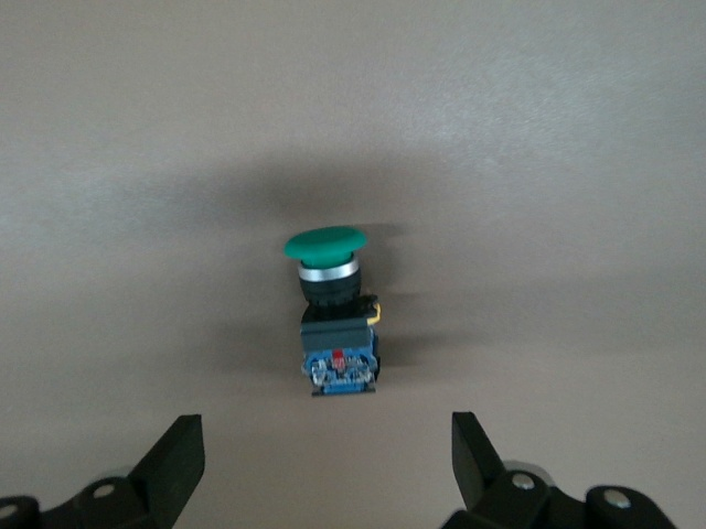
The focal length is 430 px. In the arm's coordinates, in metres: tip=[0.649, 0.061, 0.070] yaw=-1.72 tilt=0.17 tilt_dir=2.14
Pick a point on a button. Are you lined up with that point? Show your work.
Button: at (330, 321)
Spot straight below the gripper: (344, 368)
Offset right in the picture ≈ -0.007 m
Offset up in the picture ≈ 0.024 m
Picture right, in the arm's axes = (cos(yaw), sin(yaw)) = (cos(-1.72), sin(-1.72)) = (-0.149, -0.989)
Picture up, in the arm's axes = (-sin(yaw), cos(yaw)) = (0.989, -0.149)
Move = offset right × picture right + offset up × picture up = -0.007 × (-0.149, -0.989) + 0.024 × (0.989, -0.149) = (0.025, 0.003) m
Target = tip + move = (0.649, 0.061) + (0.025, 0.003) = (0.674, 0.064) m
Length of the move = √(0.025² + 0.003²) = 0.025 m
Lined up (within 0.02 m)? 0.025 ≥ 0.02, so no
